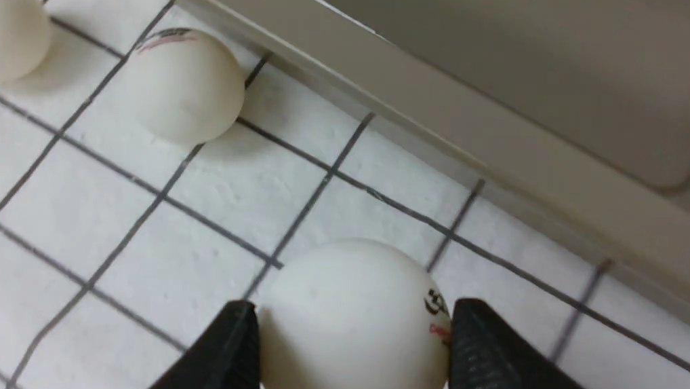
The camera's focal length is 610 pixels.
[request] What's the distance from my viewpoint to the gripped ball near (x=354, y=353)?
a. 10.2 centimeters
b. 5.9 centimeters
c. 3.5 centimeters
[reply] a.
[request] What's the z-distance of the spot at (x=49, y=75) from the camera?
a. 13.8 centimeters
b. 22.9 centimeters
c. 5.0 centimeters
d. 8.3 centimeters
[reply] b.
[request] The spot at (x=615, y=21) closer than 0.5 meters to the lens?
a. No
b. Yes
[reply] b.
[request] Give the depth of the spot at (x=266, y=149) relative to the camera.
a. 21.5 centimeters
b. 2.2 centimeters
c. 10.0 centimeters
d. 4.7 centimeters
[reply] a.
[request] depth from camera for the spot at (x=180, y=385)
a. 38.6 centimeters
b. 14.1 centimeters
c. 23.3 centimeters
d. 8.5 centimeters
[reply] d.
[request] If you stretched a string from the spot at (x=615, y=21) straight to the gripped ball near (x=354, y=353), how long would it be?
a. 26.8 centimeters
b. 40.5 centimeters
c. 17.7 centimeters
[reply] c.
